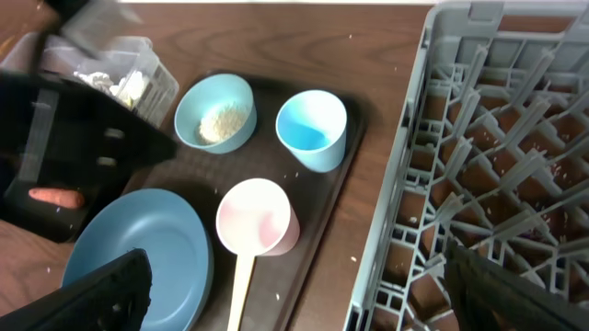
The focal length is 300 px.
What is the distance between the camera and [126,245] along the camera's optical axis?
0.408 meters

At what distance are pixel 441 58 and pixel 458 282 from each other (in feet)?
1.175

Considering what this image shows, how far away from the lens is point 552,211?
0.957 feet

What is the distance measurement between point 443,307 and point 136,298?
293 millimetres

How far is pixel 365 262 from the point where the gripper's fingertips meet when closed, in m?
0.158

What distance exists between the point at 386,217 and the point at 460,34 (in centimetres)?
24.2

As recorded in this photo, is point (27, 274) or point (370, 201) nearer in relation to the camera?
point (370, 201)

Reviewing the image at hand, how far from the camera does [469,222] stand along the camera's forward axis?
305 millimetres

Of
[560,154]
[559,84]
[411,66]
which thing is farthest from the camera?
[411,66]

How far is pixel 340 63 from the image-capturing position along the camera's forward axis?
1.478 feet

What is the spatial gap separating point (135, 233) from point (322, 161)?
0.912 feet

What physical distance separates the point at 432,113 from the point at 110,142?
34.3cm

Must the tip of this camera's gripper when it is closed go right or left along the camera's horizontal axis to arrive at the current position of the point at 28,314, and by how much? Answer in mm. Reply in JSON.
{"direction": "left", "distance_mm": 51}

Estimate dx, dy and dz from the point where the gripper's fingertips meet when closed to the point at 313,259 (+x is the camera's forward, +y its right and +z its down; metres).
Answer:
(0.248, 0.025, 0.075)

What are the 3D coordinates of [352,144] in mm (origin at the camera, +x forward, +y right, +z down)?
(382, 77, -24)

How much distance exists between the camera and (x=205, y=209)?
405 mm

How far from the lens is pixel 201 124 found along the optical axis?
458 mm

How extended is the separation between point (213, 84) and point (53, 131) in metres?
0.285

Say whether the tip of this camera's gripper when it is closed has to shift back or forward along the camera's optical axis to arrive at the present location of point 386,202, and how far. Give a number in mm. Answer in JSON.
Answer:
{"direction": "forward", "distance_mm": 155}

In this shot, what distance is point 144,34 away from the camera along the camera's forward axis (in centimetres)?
62.2

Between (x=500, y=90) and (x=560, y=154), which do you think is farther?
(x=500, y=90)

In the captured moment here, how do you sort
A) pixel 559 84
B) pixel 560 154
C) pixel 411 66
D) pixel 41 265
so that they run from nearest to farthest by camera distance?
pixel 560 154, pixel 559 84, pixel 411 66, pixel 41 265

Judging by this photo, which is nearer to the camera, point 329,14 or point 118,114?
point 118,114

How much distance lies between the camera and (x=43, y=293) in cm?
42.5

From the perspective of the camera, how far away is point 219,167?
428mm

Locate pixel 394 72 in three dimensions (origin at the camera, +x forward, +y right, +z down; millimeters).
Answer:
(420, 145, -130)

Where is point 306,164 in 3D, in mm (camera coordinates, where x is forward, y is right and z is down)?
(353, 18, 0)
